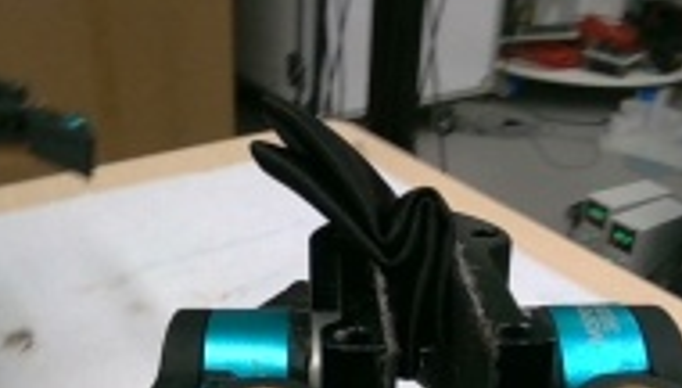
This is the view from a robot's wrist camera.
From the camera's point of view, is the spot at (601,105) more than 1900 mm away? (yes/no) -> Yes
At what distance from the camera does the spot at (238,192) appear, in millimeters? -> Around 647 mm
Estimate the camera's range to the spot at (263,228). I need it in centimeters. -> Around 59.1 cm
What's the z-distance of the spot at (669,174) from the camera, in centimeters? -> Around 239.5 cm
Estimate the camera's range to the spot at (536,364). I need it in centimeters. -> Around 7.9 cm
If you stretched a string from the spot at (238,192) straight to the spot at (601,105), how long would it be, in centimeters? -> Around 254.7 cm
